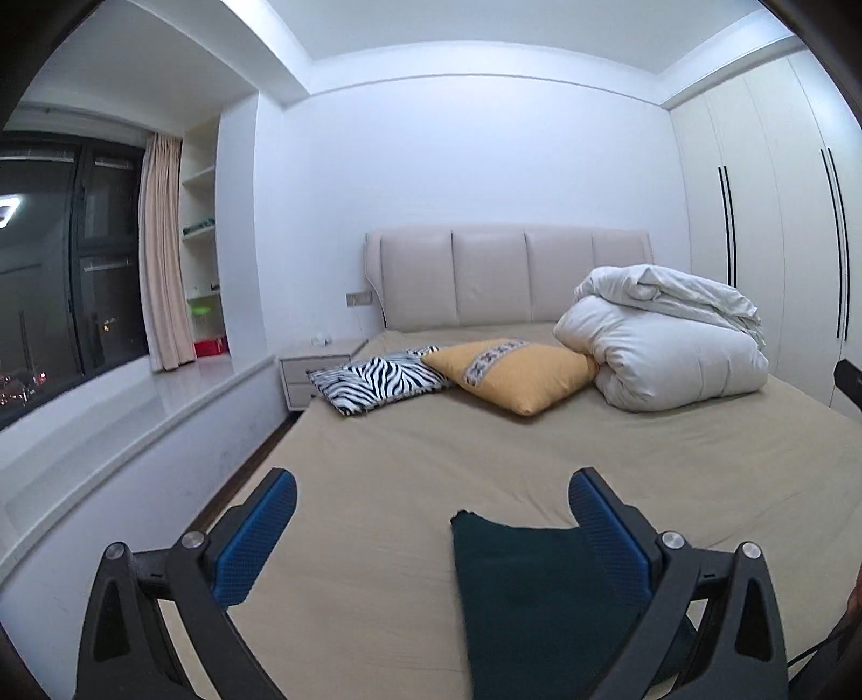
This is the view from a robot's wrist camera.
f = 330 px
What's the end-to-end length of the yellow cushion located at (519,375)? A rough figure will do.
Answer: About 17 inches.
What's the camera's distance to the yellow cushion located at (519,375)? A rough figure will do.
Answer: About 28 inches.
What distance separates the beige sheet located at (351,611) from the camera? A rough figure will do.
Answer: About 11 inches.
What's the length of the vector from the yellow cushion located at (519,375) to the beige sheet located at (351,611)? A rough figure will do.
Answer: About 23 inches.
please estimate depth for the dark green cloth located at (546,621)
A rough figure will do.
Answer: About 9 inches.
